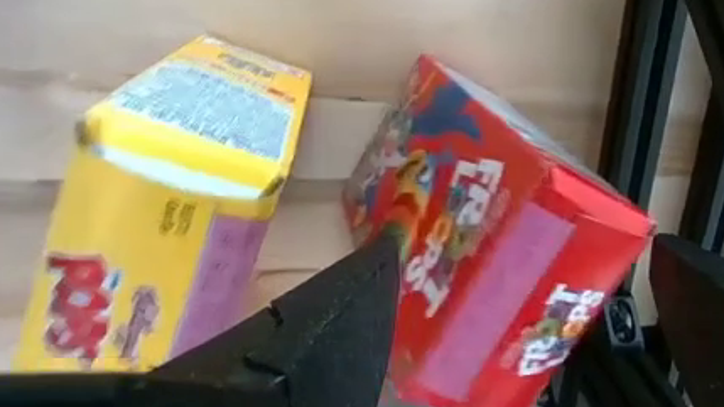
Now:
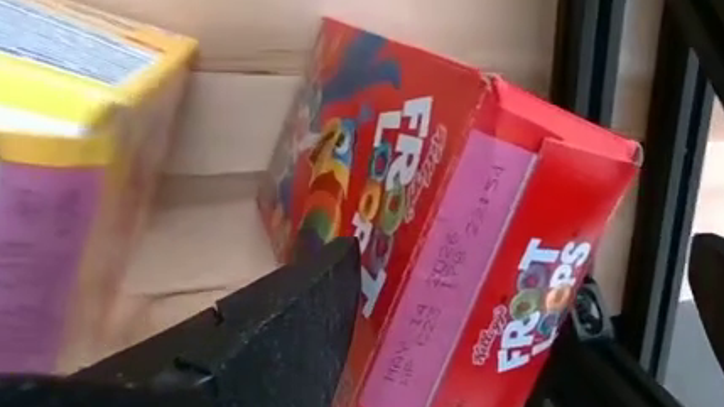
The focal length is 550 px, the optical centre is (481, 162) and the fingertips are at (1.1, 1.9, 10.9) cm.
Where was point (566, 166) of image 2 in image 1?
[592, 236]
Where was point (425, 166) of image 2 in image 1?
[490, 216]
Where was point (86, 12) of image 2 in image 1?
[239, 64]
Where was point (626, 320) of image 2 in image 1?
[657, 332]
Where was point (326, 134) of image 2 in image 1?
[412, 160]
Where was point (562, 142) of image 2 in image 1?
[593, 218]
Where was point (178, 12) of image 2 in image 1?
[299, 50]
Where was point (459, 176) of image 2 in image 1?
[514, 231]
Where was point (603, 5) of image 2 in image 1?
[656, 61]
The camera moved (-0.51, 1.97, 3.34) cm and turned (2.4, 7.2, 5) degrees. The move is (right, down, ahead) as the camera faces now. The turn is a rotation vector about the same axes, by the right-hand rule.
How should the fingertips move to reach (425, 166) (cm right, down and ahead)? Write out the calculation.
In image 1: (490, 216)
Lens distortion: small
Without the rotation = (490, 216) rotated by (-2.4, -7.2, -5) degrees = (426, 242)
Shift in y = 242 - 166 = 76 px
Pixels from centre = 242 - 162 = 80 px
Depth = (focal length * move down - pixels from centre * move ahead) / shift = (550 * 1.97 - 80 * 3.34) / 76 = (1083.5 - 267.2) / 76 = 816.3 / 76 = 10.7 cm
Right of the camera = (x - centre x) * depth / focal length = (425 - 481) * 10.7 / 550 = -1.1 cm
Down from the camera = (y - centre y) * depth / focal length = (166 - 162) * 10.7 / 550 = 0.1 cm
From the fingertips = (right, down, depth) - fingertips = (-1.1, 0.1, 10.7) - (1.1, 1.9, 10.9) = (-2.2, -1.8, -0.2) cm
Between the fingers? maybe
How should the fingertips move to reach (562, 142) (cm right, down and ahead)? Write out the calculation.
In image 1: (593, 218)
Lens distortion: small
Without the rotation = (593, 218) rotated by (-2.4, -7.2, -5) degrees = (528, 233)
Shift in y = 233 - 142 = 91 px
Pixels from centre = 233 - 162 = 71 px
Depth = (focal length * move down - pixels from centre * move ahead) / shift = (550 * 1.97 - 71 * 3.34) / 91 = (1083.5 - 237.14) / 91 = 846.36 / 91 = 9.3 cm
Right of the camera = (x - centre x) * depth / focal length = (562 - 481) * 9.3 / 550 = 1.4 cm
Down from the camera = (y - centre y) * depth / focal length = (142 - 162) * 9.3 / 550 = -0.3 cm
From the fingertips = (right, down, depth) - fingertips = (1.4, -0.3, 9.3) - (1.1, 1.9, 10.9) = (0.3, -2.2, -1.6) cm
Between the fingers? no
